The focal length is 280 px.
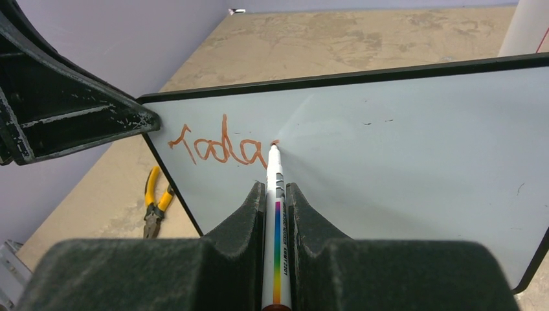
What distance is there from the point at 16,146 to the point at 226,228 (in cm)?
15.4

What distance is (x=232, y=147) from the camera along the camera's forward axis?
0.726 ft

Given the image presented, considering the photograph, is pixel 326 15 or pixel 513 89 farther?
pixel 326 15

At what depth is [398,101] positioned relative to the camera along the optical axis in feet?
0.536

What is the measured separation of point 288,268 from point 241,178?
0.152 meters

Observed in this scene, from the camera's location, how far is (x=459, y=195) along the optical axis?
0.191 metres

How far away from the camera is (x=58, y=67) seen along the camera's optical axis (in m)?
0.167

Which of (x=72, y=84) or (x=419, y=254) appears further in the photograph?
(x=72, y=84)

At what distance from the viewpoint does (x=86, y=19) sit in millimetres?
514

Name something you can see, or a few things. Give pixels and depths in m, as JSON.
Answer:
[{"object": "white marker", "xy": [274, 172], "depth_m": 0.161}]

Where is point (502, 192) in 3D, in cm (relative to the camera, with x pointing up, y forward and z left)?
(-2.2, 18.3, -14.7)

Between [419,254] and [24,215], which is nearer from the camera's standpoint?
[419,254]

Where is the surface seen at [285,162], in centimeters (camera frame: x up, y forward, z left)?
(-0.3, 21.4, -0.4)

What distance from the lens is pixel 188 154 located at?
23.4 cm

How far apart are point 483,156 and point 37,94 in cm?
27.4

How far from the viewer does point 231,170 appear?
0.236m

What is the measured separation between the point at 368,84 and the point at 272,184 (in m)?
0.080

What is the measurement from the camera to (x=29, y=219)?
50.9 centimetres
